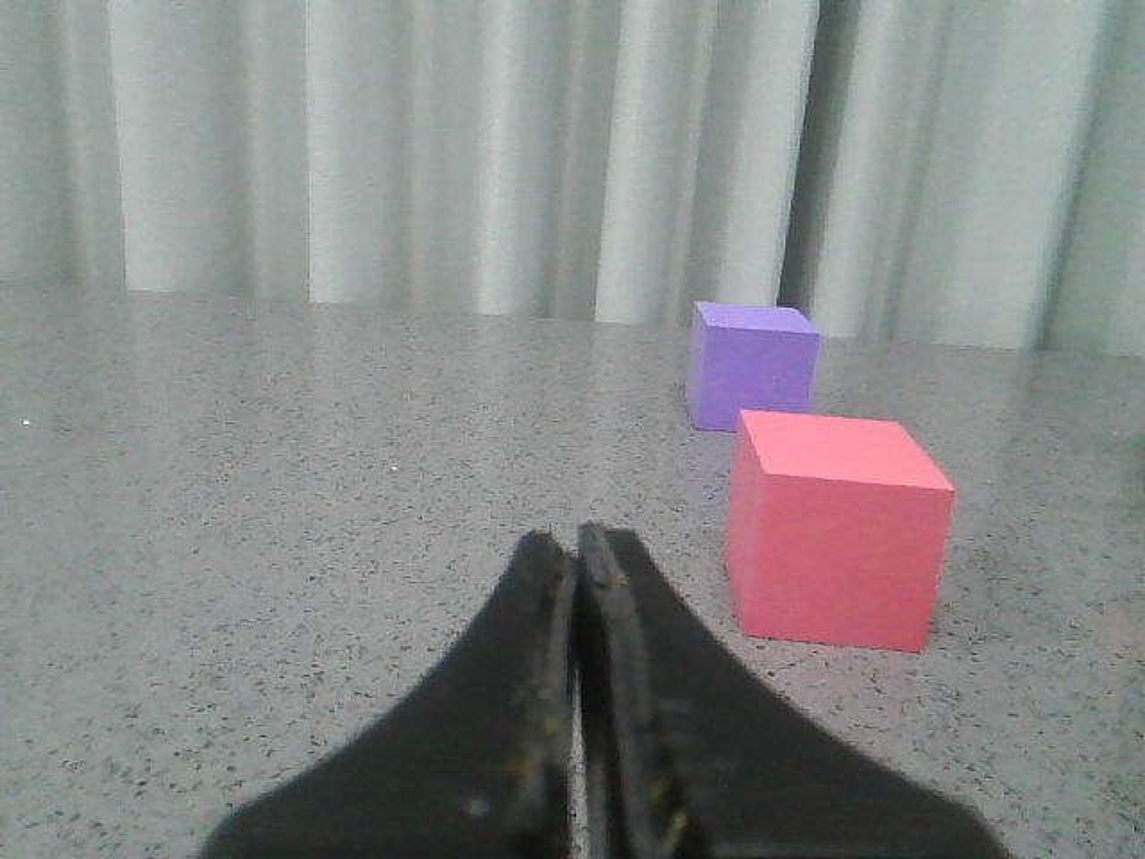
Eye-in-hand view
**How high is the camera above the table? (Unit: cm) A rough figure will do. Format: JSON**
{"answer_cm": 17}

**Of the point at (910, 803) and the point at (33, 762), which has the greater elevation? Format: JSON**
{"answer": "point at (910, 803)"}

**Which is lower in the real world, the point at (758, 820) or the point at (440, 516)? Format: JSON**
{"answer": "point at (440, 516)"}

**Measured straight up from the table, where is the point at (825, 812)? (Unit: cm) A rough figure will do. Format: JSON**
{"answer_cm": 12}

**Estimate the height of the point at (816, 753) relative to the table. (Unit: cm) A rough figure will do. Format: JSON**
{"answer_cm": 12}

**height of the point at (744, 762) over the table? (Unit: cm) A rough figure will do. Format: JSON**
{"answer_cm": 12}

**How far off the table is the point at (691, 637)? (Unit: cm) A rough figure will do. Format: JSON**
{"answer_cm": 12}

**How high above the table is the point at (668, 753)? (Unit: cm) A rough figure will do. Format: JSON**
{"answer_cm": 12}

